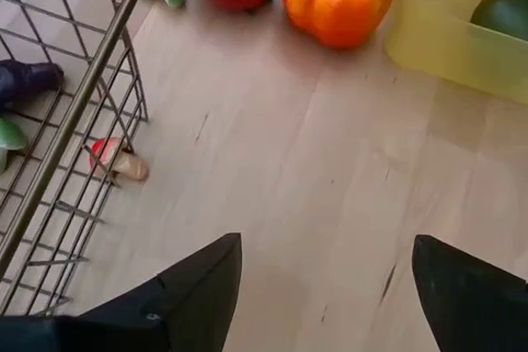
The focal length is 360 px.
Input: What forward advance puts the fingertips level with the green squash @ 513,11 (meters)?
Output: 0.204 meters
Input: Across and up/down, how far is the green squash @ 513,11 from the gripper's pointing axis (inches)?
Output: right: 6.5 inches, up: 3.6 inches
